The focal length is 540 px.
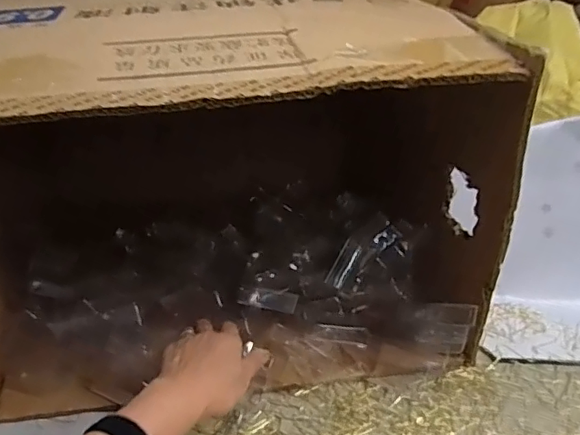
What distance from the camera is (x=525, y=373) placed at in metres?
0.60

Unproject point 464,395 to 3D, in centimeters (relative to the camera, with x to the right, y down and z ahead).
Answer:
(17.8, 18.6, 56.1)

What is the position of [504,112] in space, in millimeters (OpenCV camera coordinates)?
(181, -89, 486)

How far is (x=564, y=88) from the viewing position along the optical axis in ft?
4.49

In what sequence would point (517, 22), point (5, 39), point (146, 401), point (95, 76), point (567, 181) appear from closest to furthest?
1. point (146, 401)
2. point (95, 76)
3. point (5, 39)
4. point (567, 181)
5. point (517, 22)

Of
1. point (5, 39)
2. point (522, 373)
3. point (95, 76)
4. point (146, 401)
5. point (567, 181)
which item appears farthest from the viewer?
point (567, 181)

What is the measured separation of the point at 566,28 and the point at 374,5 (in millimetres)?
1054

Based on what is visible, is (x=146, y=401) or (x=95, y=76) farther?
(x=95, y=76)

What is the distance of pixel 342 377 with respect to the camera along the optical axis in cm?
57.9

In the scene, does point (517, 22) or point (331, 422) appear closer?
point (331, 422)

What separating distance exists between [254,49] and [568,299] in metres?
0.50

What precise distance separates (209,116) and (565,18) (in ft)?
3.49

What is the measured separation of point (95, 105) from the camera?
0.39 m

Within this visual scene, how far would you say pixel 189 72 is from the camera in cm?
44.1

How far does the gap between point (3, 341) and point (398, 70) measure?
1.673ft

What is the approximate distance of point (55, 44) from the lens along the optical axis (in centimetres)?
48.7

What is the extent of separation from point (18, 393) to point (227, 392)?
0.26 meters

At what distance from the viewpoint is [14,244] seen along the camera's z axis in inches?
25.03

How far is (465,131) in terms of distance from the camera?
57.4 cm

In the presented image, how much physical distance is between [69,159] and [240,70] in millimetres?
353

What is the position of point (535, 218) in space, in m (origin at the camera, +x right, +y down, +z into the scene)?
(0.305, 0.005, 0.709)

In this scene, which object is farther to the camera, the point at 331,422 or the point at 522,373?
the point at 522,373

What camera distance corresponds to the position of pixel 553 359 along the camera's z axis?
607mm
